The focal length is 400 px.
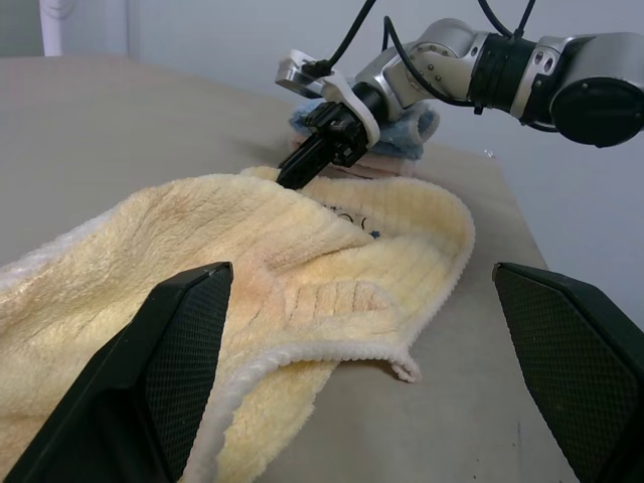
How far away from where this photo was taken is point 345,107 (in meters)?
0.356

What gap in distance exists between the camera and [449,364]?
0.223 m

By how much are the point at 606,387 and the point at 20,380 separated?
0.175m

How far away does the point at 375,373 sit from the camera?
0.206m

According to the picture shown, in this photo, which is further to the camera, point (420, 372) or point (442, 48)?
point (442, 48)

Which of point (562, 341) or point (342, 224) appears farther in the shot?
point (342, 224)

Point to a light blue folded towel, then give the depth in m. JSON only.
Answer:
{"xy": [407, 124], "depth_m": 0.380}

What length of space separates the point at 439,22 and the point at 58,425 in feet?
1.261

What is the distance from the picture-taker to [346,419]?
7.07 inches

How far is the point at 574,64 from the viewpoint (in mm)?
283

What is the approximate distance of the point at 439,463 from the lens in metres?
0.173

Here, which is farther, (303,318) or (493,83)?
(493,83)

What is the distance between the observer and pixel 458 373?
0.719 feet

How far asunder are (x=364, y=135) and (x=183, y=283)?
0.314 m

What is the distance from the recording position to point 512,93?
0.313 m

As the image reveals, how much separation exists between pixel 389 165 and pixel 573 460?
376 mm

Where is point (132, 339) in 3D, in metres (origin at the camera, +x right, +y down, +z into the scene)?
(-0.032, 0.016, 0.065)

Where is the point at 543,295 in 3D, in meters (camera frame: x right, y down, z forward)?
(0.046, 0.011, 0.081)
